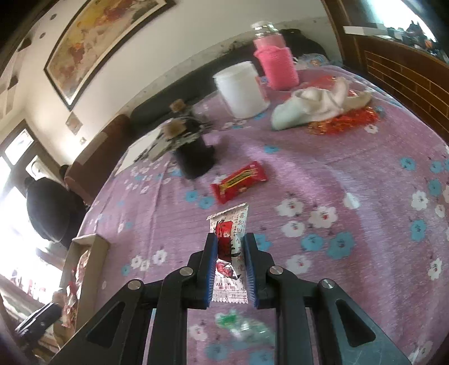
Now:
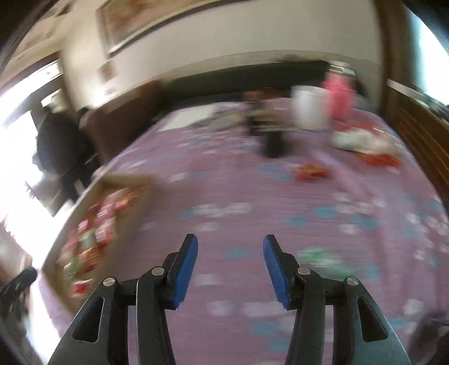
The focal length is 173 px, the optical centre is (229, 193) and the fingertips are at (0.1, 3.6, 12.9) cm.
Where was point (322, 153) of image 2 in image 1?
[253, 148]
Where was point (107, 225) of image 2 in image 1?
[79, 287]
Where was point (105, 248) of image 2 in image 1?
[77, 309]
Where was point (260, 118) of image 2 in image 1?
[172, 133]
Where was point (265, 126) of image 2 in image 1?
[180, 140]
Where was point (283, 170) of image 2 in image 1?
[206, 190]
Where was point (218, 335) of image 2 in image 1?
out of view
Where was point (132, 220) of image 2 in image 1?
[90, 281]
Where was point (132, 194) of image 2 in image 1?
[89, 255]
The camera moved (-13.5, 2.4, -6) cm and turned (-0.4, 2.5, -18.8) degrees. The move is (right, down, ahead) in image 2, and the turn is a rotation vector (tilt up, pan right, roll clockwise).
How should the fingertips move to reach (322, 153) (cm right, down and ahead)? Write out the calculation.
Match in image 1: (253, 148)
Lens distortion: too large to triangulate
Depth ≈ 29.1 cm
Right of the camera ≈ 17.7 cm
Down from the camera ≈ -7.6 cm
From the fingertips = (right, down, depth) − fingertips = (17.7, -7.6, 29.1) − (0.1, 3.6, 12.9) = (17.6, -11.2, 16.2) cm
Between the fingers? no
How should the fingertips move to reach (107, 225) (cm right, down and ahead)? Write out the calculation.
Match in image 1: (79, 287)
Lens distortion: too large to triangulate
Depth ≈ 25.5 cm
Right of the camera ≈ -22.3 cm
Down from the camera ≈ 5.9 cm
From the fingertips = (right, down, depth) − fingertips = (-22.3, 5.9, 25.5) − (0.1, 3.6, 12.9) = (-22.4, 2.3, 12.6) cm
Between the fingers? no
